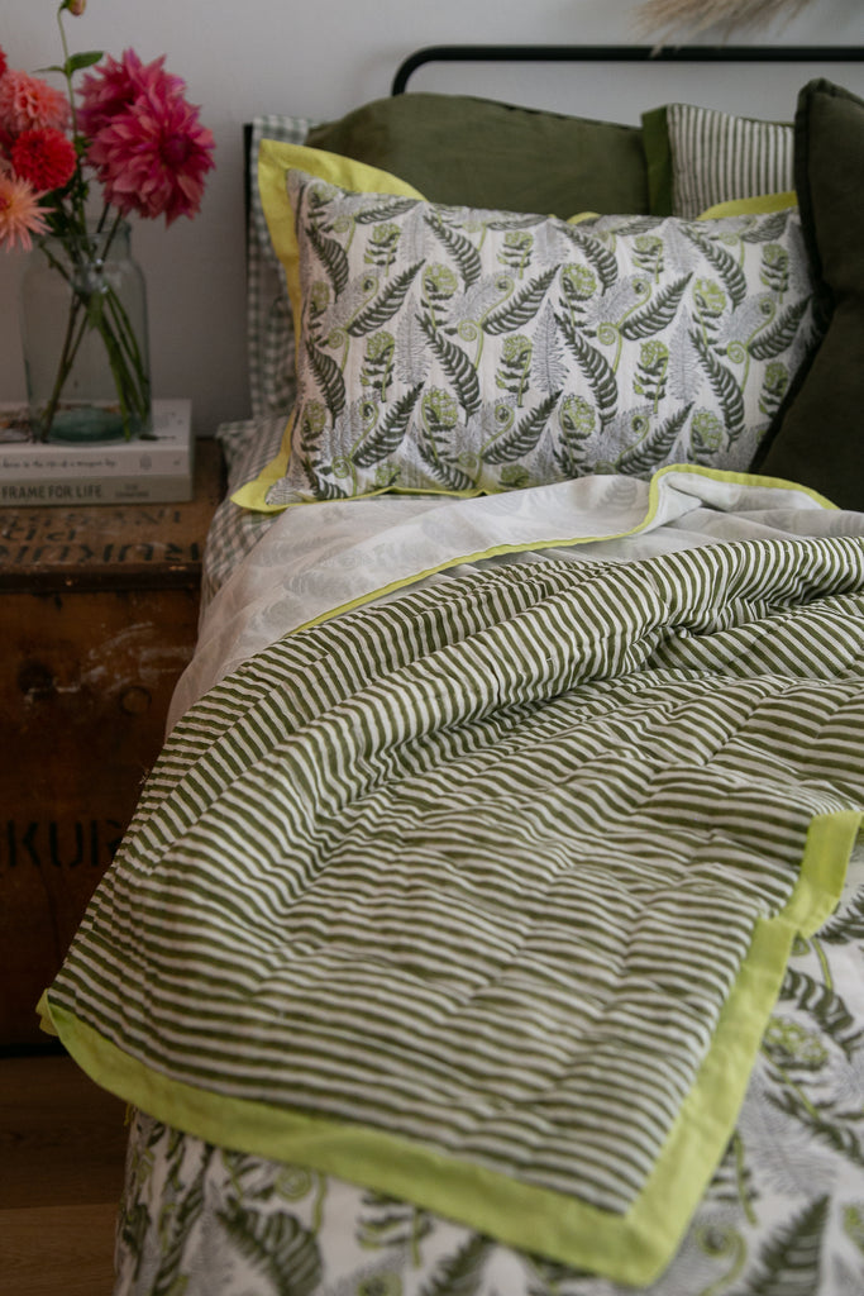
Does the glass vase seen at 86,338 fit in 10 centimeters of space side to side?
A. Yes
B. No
B. No
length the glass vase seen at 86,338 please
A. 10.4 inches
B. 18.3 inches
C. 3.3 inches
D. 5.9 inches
A. 10.4 inches
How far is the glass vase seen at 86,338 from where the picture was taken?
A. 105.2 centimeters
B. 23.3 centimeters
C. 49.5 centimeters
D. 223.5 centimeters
D. 223.5 centimeters
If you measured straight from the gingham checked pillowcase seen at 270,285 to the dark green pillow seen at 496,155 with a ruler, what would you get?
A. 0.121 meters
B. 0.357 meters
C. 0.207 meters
B. 0.357 meters
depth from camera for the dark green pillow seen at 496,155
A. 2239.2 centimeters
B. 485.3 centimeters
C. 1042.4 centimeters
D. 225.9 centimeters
D. 225.9 centimeters
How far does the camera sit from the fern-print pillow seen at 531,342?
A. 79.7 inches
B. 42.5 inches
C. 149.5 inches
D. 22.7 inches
A. 79.7 inches
